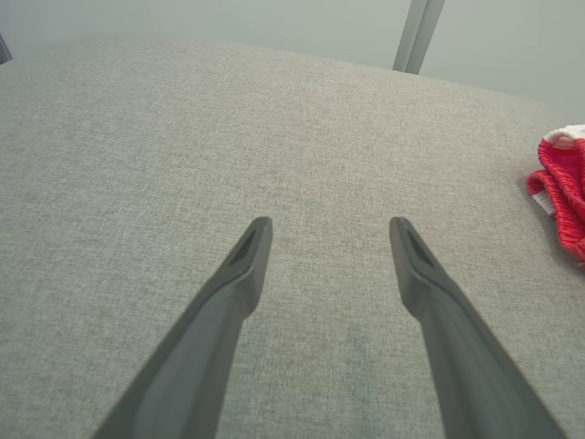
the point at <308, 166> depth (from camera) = 21.2 cm
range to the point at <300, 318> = 14.6 cm
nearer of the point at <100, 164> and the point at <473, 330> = The point at <473, 330>
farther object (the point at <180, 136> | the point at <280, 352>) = The point at <180, 136>
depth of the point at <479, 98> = 32.7 cm
